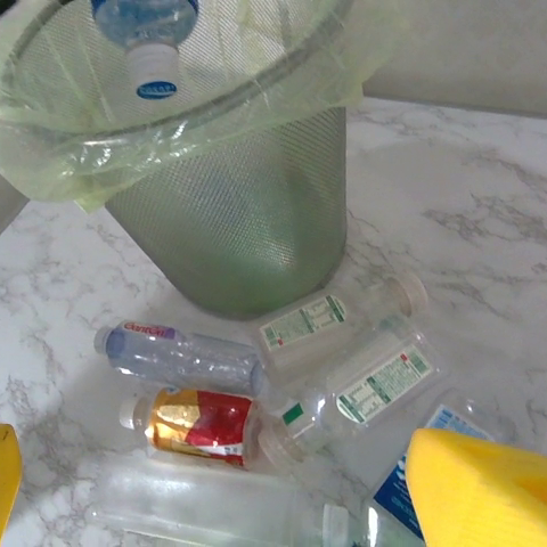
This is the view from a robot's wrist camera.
<question>If the bottle located at <186, 501> were pushed to the left in the image, would it end up nearer the photo's centre? Return JSON.</question>
<answer>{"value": "no"}</answer>
<question>The bottle located at <186, 501> lands on which side, left or right, if the image is flipped side-to-side? Return JSON.</question>
<answer>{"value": "right"}</answer>
